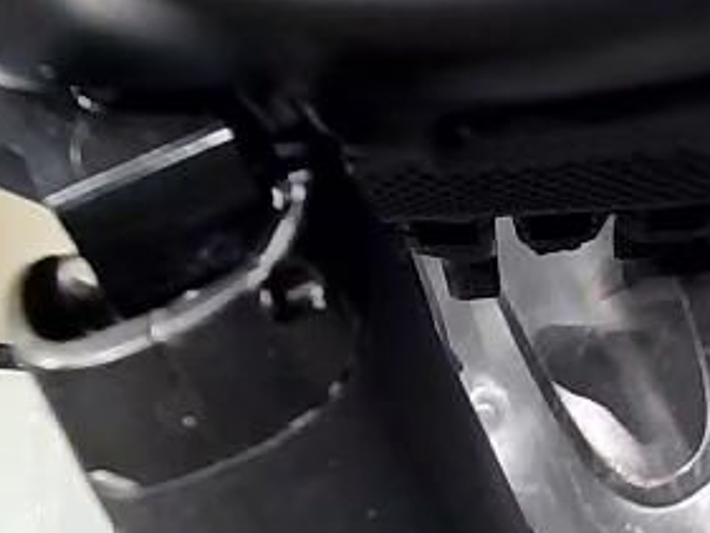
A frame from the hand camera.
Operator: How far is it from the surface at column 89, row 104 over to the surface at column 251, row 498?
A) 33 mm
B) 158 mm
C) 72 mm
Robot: A
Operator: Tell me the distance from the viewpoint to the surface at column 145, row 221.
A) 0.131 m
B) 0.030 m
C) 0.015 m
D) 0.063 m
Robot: D
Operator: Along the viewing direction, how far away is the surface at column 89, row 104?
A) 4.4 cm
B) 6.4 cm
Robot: B
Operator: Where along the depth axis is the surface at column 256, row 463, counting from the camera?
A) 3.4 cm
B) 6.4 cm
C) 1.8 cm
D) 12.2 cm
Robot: B
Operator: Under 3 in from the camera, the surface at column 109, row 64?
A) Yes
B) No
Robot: A
